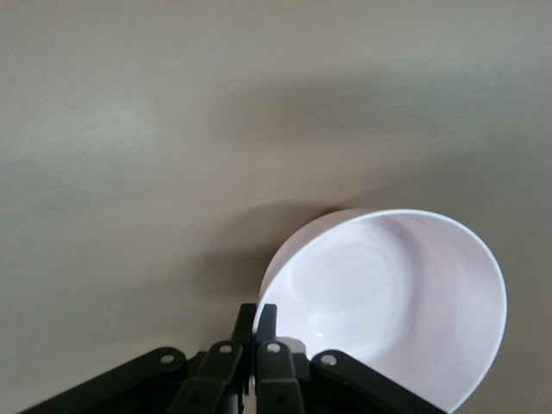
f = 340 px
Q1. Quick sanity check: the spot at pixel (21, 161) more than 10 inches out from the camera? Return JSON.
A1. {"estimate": false}

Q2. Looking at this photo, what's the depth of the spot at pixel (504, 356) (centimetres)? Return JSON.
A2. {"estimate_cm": 22.5}

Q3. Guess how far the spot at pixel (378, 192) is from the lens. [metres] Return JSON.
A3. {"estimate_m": 0.192}

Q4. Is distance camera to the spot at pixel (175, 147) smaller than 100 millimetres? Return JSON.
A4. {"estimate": false}

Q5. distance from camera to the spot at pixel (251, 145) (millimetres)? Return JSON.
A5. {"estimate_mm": 180}

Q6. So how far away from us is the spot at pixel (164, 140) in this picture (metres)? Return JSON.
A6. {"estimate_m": 0.176}

